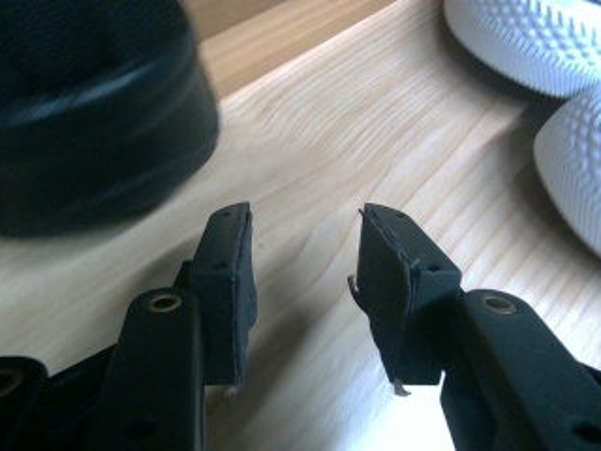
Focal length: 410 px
The additional distance from the camera to the point at (29, 326), beyond the black shoe at (42, 113), is 28 mm.
Measured in 3D, the distance from the point at (303, 378) to the black shoe at (42, 113) is 92 mm.
Comparing the point at (303, 378) and the point at (479, 200), the more distant object is the point at (479, 200).
The vector from the point at (29, 326) to the point at (340, 256) has a length of 94 mm.
The point at (269, 207) lies at a distance from the point at (479, 200) of about 78 mm.
The estimated depth of the point at (357, 170) from the camera is 151 mm.
